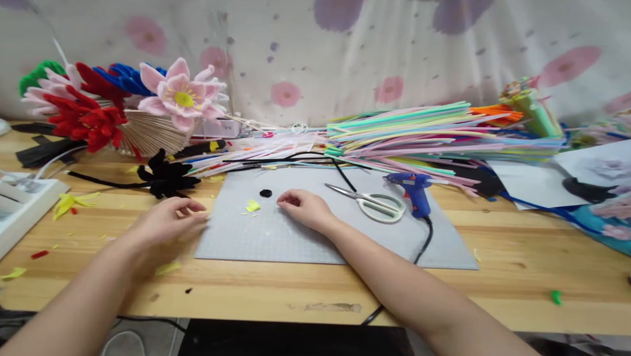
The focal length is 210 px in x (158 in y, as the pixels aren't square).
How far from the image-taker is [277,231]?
1.122ft

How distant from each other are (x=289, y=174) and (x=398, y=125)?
0.28 metres

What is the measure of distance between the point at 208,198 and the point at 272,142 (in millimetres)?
266

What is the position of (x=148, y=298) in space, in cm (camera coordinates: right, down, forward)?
(-22.6, 21.7, 22.6)

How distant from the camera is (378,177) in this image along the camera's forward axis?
51.1 cm

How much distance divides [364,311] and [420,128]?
1.552ft

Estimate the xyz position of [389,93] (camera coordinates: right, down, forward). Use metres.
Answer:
(0.174, -0.269, 0.589)

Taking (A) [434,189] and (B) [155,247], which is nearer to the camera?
(B) [155,247]

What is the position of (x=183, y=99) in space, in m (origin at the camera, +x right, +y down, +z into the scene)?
(-0.215, -0.166, 0.330)

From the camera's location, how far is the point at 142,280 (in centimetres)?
24.2

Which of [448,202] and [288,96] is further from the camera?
[288,96]

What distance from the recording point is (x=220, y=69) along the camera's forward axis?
19.33 inches

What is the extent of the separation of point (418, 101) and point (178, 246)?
27.67 inches

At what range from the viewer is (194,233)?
317mm

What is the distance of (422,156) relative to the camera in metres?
0.53

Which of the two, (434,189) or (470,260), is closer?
(470,260)

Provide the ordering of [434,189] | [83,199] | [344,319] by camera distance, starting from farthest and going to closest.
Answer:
[434,189] > [83,199] > [344,319]

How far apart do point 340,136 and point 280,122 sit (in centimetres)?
19.7

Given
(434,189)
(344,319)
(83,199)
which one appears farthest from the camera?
(434,189)

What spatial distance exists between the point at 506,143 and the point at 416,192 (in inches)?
9.50

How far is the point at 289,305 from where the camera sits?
0.25 metres

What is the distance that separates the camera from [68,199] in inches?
12.52

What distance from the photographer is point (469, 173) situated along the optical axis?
1.764 ft
